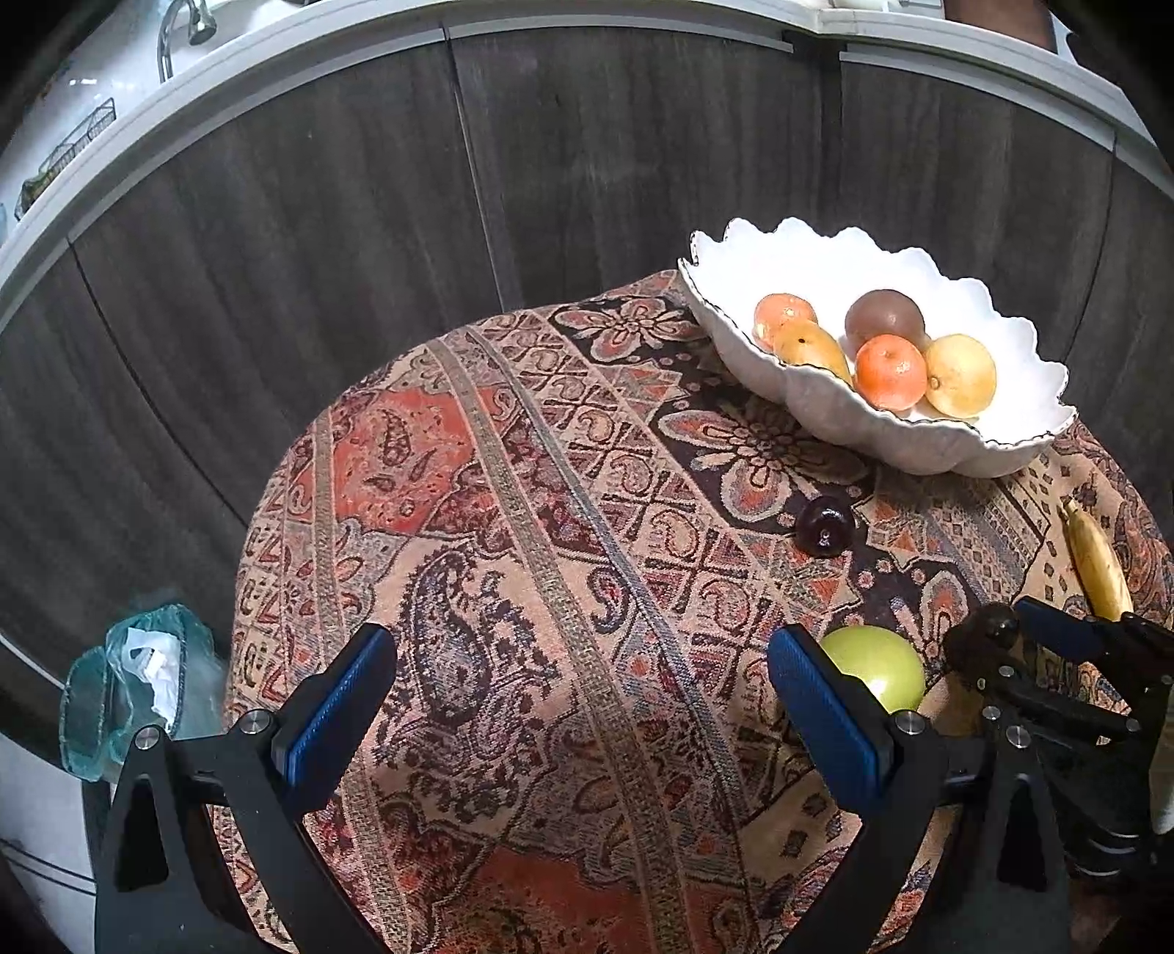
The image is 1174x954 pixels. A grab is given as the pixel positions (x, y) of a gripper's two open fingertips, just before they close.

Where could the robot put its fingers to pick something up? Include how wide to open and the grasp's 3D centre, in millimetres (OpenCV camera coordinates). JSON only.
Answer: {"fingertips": [[778, 509], [867, 558]], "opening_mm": 49, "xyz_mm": [109, 16, 183]}

